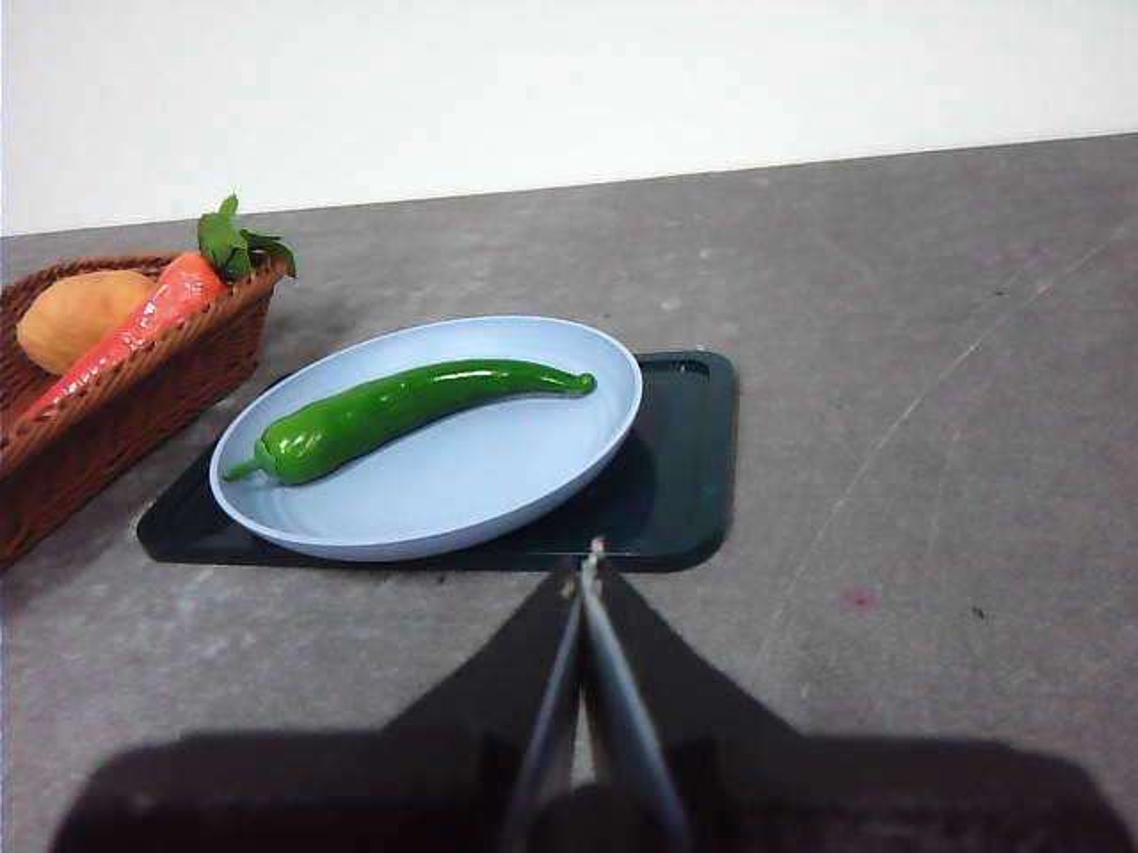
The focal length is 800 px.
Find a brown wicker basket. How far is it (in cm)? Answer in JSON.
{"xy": [61, 457], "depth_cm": 36.7}
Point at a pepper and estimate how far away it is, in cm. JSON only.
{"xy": [352, 422], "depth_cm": 37.7}
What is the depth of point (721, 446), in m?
0.356
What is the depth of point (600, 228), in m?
0.643
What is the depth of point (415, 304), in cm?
56.7
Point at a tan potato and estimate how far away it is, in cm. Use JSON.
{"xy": [80, 310], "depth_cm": 47.0}
